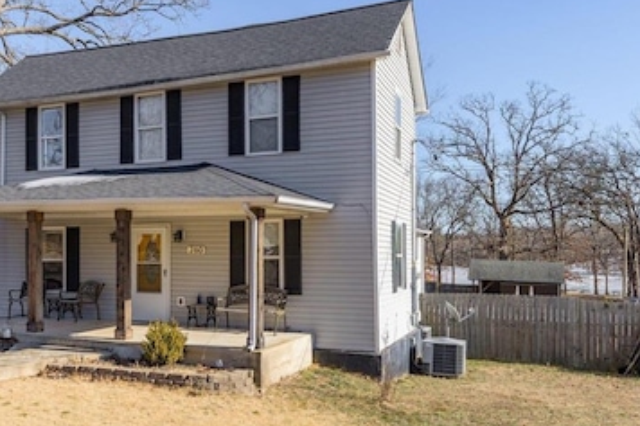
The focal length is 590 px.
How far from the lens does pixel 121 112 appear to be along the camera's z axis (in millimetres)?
12819

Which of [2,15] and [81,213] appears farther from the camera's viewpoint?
[2,15]

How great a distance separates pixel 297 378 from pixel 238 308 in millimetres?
2219

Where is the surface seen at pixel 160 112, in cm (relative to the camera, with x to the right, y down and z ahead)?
(-345, -216, 1265)

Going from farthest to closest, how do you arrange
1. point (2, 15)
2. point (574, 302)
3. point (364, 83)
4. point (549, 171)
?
point (549, 171), point (2, 15), point (574, 302), point (364, 83)

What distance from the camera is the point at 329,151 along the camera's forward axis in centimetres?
1142

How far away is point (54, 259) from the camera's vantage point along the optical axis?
13.0 meters

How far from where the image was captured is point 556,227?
3395 centimetres

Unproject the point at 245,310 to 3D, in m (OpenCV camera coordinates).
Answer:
(-1.49, 1.92, 11.53)

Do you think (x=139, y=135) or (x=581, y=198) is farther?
(x=581, y=198)

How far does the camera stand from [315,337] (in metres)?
11.3

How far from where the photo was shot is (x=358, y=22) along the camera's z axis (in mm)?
12685

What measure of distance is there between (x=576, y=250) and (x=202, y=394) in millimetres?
33167

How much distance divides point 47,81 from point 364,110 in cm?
793

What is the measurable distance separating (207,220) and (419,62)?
266 inches

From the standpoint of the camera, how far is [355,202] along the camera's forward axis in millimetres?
11189

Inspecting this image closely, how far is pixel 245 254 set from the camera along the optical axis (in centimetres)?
1173

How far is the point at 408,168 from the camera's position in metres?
14.9

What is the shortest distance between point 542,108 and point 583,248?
10.2m

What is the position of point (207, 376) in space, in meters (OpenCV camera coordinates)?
(-1.67, 2.42, 8.53)

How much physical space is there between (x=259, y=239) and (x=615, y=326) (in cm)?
904

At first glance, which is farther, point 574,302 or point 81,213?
point 574,302

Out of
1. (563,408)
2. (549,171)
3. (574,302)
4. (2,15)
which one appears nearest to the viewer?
(563,408)
